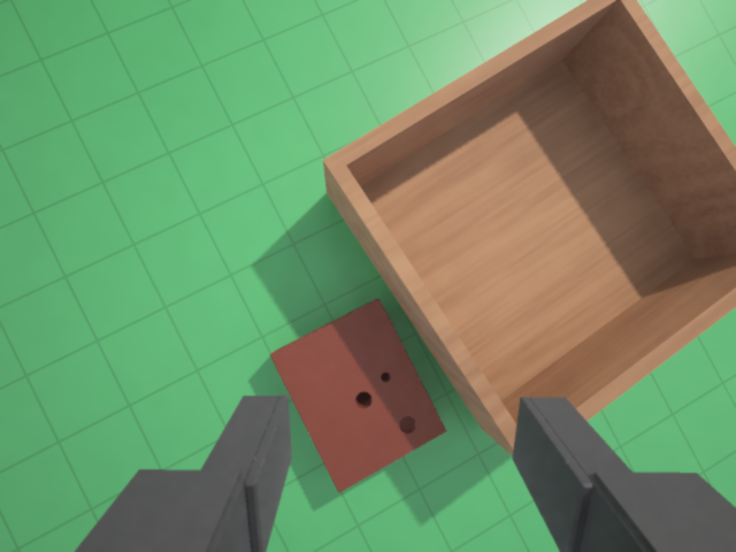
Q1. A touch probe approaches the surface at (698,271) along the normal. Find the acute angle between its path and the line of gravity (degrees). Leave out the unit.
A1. 90

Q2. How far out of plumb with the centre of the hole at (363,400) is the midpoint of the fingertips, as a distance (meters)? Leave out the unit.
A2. 0.02

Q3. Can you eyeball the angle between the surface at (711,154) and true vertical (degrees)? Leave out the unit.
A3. 0

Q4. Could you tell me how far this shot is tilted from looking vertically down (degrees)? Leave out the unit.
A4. 6

